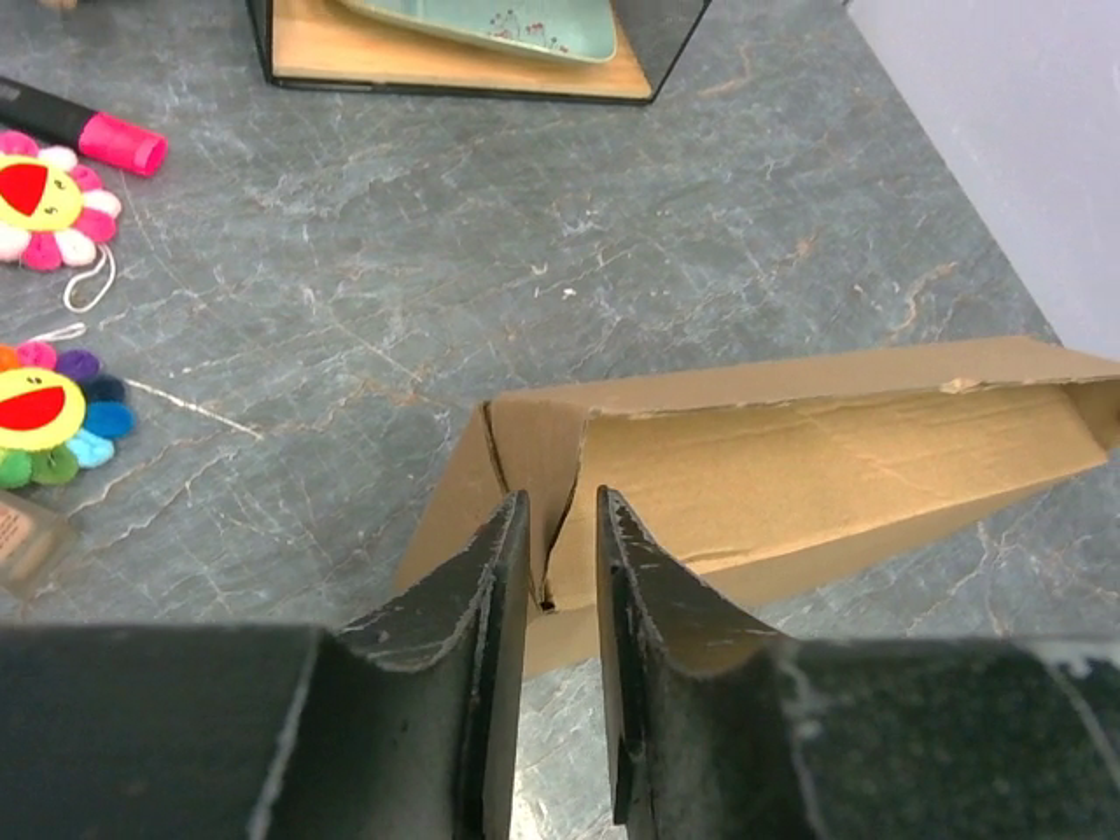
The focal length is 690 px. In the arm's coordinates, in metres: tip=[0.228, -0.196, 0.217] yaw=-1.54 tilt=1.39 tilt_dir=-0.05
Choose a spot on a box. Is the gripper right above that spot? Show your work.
Box: at (783, 476)
Spot straight below the gripper: (556, 513)
Error right in the image ≈ 0.080 m
Error up in the image ≈ 0.029 m
Image right, in the arm's axes = (cos(yaw), sin(yaw)) = (cos(-1.54), sin(-1.54)) = (0.031, -1.000)
Image up, in the arm's axes = (-sin(yaw), cos(yaw)) = (1.000, 0.031)
Move = error right × image right + error up × image up = 0.080 × (0.031, -1.000) + 0.029 × (1.000, 0.031) = (0.031, -0.079) m
Target = tip + move = (0.228, -0.196) + (0.031, -0.079) = (0.259, -0.275) m
Distance to move = √(0.031² + (-0.079)²) = 0.085 m
Lined up (within 0.02 m)? 0.085 ≥ 0.02, so no
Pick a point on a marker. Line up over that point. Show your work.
Marker: at (102, 139)
Spot straight below the gripper: (556, 513)
Error right in the image ≈ -0.187 m
Error up in the image ≈ 0.247 m
Image right, in the arm's axes = (cos(yaw), sin(yaw)) = (cos(-1.54), sin(-1.54)) = (0.031, -1.000)
Image up, in the arm's axes = (-sin(yaw), cos(yaw)) = (1.000, 0.031)
Move = error right × image right + error up × image up = -0.187 × (0.031, -1.000) + 0.247 × (1.000, 0.031) = (0.241, 0.195) m
Target = tip + move = (0.228, -0.196) + (0.241, 0.195) = (0.469, -0.001) m
Distance to move = √(0.241² + 0.195²) = 0.310 m
Lined up before the move (within 0.02 m)? 0.310 ≥ 0.02, so no
